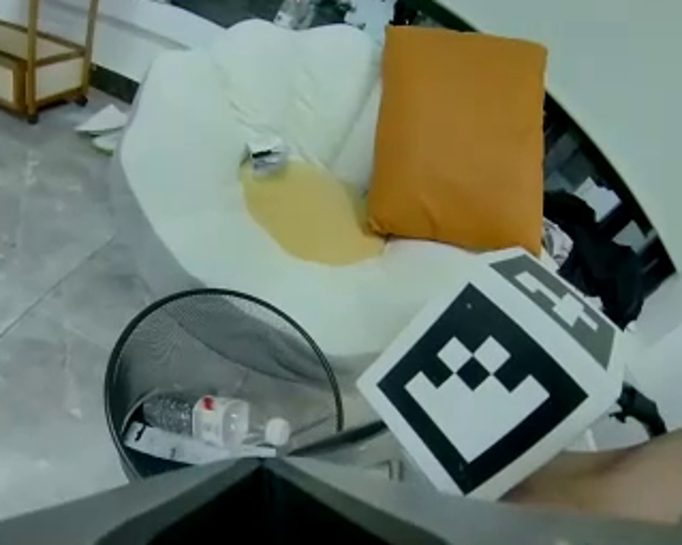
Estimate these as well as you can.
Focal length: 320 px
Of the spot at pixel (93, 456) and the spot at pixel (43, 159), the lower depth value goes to the spot at pixel (93, 456).
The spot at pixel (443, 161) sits 66.4 centimeters from the camera.
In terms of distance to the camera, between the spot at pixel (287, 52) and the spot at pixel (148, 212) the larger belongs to the spot at pixel (287, 52).
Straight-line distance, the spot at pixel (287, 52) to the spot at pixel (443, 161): 45.6 centimeters.
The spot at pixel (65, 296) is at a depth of 44.2 centimeters.
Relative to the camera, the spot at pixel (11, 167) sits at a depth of 52.1 centimeters.
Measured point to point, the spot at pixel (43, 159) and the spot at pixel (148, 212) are 52.3 centimeters apart.
